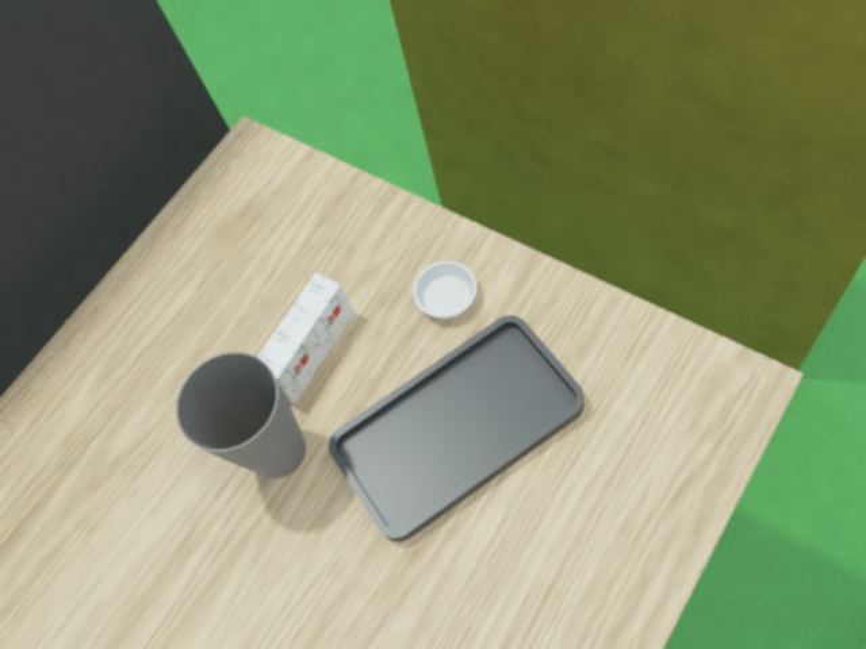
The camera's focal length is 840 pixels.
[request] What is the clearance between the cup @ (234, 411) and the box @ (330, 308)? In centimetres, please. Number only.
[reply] 1.4
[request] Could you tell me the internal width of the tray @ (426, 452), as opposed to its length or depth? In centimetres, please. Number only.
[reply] 10.8
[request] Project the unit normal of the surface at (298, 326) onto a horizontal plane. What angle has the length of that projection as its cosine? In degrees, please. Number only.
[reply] 90
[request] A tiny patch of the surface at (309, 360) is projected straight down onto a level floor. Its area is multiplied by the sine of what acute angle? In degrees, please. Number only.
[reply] 0
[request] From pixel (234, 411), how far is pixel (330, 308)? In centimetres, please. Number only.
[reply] 13.5
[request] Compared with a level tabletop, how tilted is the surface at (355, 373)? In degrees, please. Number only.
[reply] 0
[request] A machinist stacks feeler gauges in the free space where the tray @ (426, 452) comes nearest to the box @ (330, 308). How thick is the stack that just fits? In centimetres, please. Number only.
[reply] 6.1
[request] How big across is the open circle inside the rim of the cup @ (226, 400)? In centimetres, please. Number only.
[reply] 8.5
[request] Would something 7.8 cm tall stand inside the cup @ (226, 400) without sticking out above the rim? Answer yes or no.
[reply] yes
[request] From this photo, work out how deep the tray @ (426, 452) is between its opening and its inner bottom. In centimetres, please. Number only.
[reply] 1.2
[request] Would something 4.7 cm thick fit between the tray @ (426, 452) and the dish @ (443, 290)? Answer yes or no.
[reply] no
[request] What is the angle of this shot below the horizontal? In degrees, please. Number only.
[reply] 62
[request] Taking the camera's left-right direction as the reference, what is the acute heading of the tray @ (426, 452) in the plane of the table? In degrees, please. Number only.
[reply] 34
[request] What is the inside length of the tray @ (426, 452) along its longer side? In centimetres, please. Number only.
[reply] 21.2
